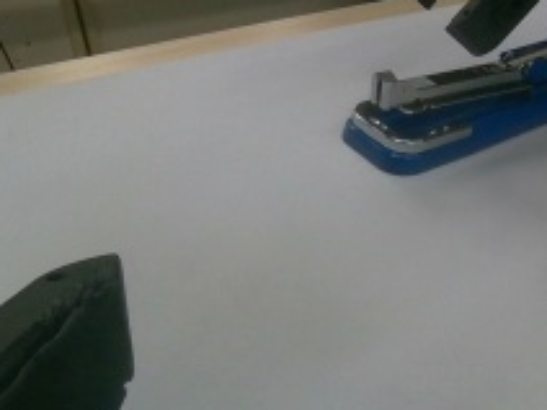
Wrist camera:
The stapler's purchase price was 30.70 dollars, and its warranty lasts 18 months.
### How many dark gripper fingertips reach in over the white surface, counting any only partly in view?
There are two dark gripper fingertips.

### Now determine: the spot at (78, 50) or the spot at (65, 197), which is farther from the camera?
the spot at (78, 50)

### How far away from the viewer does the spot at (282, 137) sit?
31.4 cm

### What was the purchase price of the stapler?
The stapler's purchase price was 30.70 dollars.

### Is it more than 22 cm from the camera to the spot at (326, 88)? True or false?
true

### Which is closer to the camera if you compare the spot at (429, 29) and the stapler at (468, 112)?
the stapler at (468, 112)

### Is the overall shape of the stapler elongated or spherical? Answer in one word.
Elongated

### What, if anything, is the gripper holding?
Nothing

